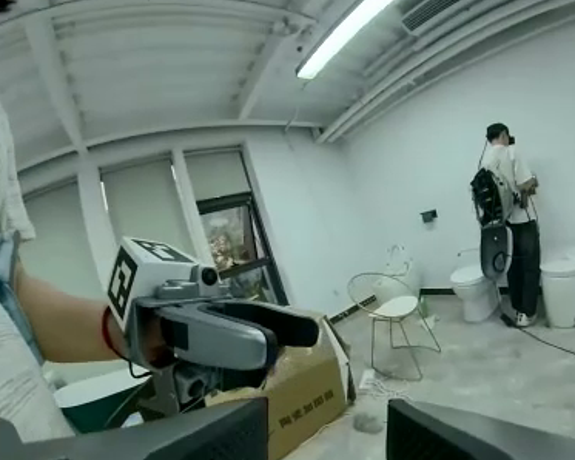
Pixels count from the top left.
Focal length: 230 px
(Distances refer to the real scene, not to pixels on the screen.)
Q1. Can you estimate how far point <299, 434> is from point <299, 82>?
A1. The direct distance between point <299, 82> and point <299, 434> works out to 3.17 m.

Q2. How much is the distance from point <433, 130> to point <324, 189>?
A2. The distance of point <433, 130> from point <324, 189> is about 1.59 m.

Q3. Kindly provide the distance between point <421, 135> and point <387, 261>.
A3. The straight-line distance between point <421, 135> and point <387, 261> is 1.65 m.

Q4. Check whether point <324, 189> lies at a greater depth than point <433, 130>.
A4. yes

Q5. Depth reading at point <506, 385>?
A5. The camera sees point <506, 385> at a depth of 0.76 m.

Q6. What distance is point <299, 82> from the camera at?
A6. From the viewpoint of this photo, point <299, 82> is 2.52 m away.

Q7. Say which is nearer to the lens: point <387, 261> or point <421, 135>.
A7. Depth-wise, of point <387, 261> and point <421, 135>, the nearer is point <421, 135>.

